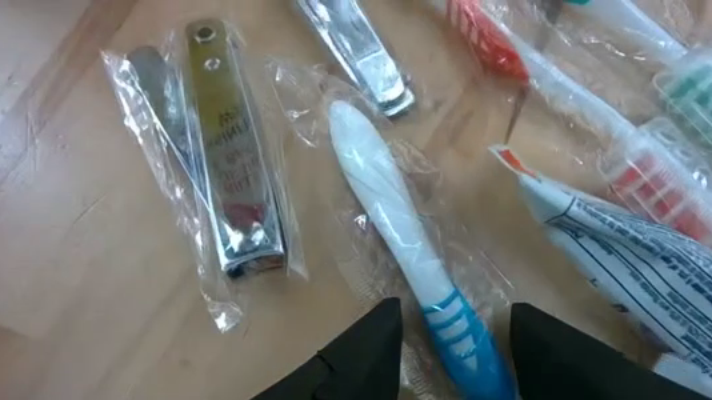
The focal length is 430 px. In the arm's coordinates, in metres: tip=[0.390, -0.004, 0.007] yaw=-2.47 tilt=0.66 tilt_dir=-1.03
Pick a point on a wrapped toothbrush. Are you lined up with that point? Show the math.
Wrapped toothbrush: pixel (414, 254)
Where the gripper would land if lowered straight down: (456, 319)
Offset right in the picture ≈ -0.011 m
Offset up in the picture ≈ 0.017 m
Picture right, in the arm's axes = (cos(yaw), sin(yaw)) = (cos(-2.47), sin(-2.47)) = (-0.783, -0.622)
Picture up, in the arm's axes = (-sin(yaw), cos(yaw)) = (0.622, -0.783)
Move = offset right × picture right + offset up × picture up = -0.011 × (-0.783, -0.622) + 0.017 × (0.622, -0.783) = (0.019, -0.006) m
New position = tip + move = (0.390, -0.004) + (0.019, -0.006) = (0.409, -0.010) m
Length of the move = √(0.019² + (-0.006)²) = 0.01992 m
Lined up (within 0.02 m)? 0.01992 < 0.02, so yes
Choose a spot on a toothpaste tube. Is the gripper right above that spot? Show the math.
Toothpaste tube: pixel (680, 294)
Where the gripper would land if lowered straight down: (456, 319)
Offset right in the picture ≈ 0.047 m
Offset up in the picture ≈ 0.003 m
Picture right, in the arm's axes = (cos(yaw), sin(yaw)) = (cos(-2.47), sin(-2.47)) = (-0.783, -0.622)
Picture up, in the arm's axes = (-sin(yaw), cos(yaw)) = (0.622, -0.783)
Move = offset right × picture right + offset up × picture up = 0.047 × (-0.783, -0.622) + 0.003 × (0.622, -0.783) = (-0.035, -0.032) m
New position = tip + move = (0.390, -0.004) + (-0.035, -0.032) = (0.355, -0.036) m
Length of the move = √((-0.035)² + (-0.032)²) = 0.047 m
Lined up (within 0.02 m)? 0.047 ≥ 0.02, so no
